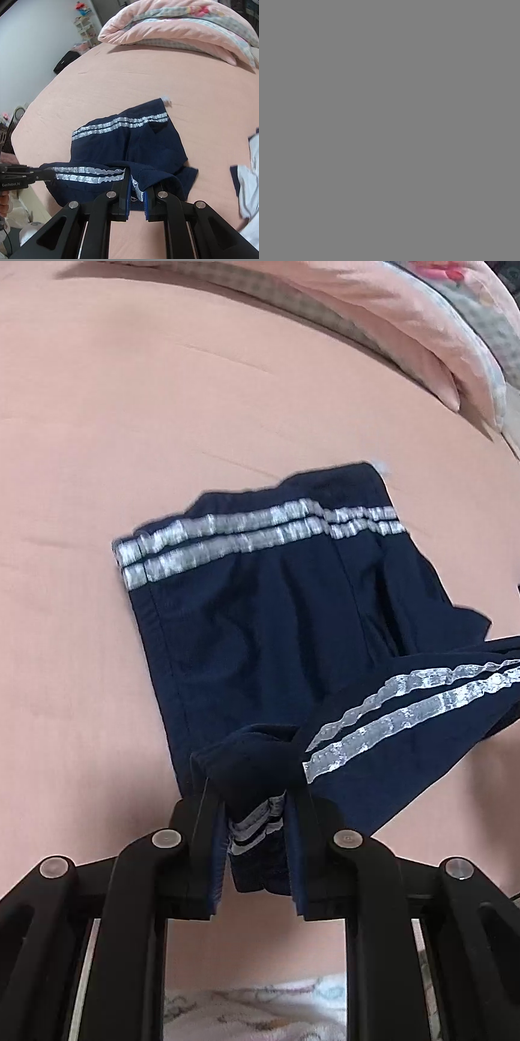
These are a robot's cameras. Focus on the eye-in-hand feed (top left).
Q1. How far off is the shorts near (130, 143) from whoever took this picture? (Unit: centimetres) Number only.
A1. 27.9

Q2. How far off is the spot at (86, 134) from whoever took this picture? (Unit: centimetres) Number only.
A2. 32.5

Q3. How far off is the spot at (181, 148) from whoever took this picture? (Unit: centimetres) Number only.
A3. 23.9

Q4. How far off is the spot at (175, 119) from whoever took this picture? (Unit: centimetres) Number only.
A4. 29.3

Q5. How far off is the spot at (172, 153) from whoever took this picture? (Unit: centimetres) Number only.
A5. 23.6

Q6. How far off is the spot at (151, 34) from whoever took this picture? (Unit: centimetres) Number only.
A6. 47.0

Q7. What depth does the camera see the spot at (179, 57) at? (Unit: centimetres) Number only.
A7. 46.9

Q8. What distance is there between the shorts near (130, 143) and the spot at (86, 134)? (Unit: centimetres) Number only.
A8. 13.3

